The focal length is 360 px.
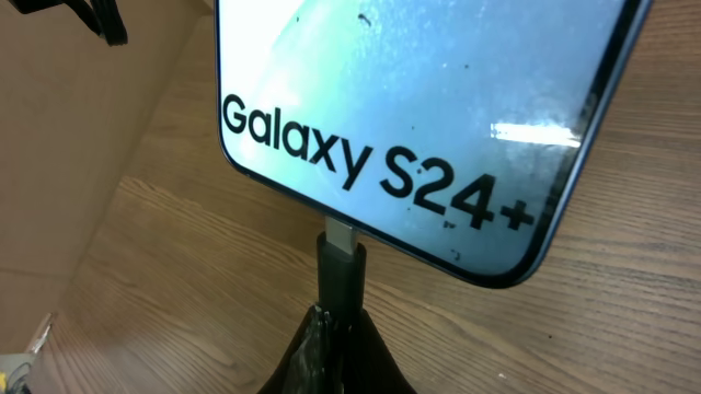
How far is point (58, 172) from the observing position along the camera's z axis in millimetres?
653

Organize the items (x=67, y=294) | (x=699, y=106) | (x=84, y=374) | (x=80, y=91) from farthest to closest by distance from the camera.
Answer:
(x=67, y=294) > (x=80, y=91) > (x=84, y=374) > (x=699, y=106)

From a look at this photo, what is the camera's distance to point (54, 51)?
0.60 metres

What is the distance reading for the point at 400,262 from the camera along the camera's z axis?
0.39 m

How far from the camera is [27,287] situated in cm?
66.3

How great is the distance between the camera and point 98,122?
26.88 inches

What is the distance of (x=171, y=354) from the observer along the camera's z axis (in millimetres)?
509

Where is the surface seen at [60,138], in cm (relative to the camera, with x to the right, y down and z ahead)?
(-52.3, -10.4, 64.3)

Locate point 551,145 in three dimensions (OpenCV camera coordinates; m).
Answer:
(0.028, -0.007, 0.048)

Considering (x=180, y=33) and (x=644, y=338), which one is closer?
(x=644, y=338)

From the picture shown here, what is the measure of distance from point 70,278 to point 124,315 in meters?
0.22

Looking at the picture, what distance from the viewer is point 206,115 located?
0.65 metres

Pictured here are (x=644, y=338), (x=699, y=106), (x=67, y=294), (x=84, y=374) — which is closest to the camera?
(x=644, y=338)

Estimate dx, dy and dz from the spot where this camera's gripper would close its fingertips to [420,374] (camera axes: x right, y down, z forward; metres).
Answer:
(0.071, 0.139, 0.248)

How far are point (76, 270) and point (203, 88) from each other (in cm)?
45.0

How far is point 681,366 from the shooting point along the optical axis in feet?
0.85

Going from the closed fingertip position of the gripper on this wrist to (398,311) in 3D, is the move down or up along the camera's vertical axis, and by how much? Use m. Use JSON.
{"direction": "down", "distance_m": 0.086}

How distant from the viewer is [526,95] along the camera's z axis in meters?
0.05

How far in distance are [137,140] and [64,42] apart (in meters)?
0.21

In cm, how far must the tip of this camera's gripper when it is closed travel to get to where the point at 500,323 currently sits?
28.1

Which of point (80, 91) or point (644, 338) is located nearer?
point (644, 338)

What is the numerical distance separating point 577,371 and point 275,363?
310 mm

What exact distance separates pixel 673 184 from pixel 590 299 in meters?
0.12

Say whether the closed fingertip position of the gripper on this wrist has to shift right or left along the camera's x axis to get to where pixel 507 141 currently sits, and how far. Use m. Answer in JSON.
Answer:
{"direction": "right", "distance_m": 0.023}

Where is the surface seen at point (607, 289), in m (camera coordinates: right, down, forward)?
(0.217, 0.079, 0.294)

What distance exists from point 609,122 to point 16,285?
3.089 feet

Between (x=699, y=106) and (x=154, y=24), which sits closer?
(x=699, y=106)
